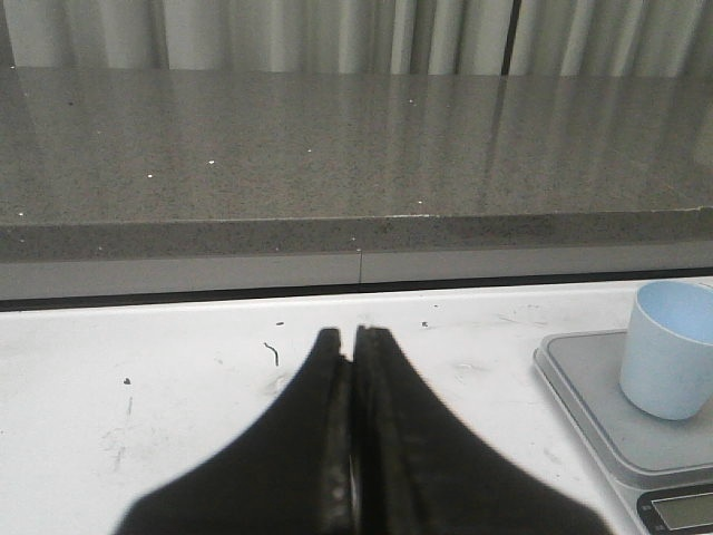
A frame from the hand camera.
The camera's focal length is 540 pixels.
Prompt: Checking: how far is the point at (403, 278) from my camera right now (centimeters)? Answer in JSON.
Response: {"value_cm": 60.5}

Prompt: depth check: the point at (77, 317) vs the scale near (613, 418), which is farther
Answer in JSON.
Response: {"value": "point at (77, 317)"}

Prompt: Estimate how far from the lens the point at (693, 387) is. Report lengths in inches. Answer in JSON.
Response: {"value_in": 15.0}

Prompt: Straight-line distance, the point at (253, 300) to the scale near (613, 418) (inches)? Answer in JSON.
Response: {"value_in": 13.9}

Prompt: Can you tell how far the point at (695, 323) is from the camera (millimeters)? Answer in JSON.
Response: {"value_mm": 404}

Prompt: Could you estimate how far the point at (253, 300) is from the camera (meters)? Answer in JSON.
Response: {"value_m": 0.581}

